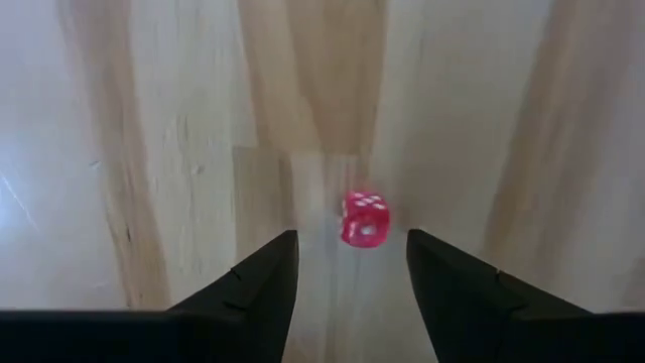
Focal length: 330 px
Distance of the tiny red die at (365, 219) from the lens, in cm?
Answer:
10.6 cm.
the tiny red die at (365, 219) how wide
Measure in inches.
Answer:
0.6 in.
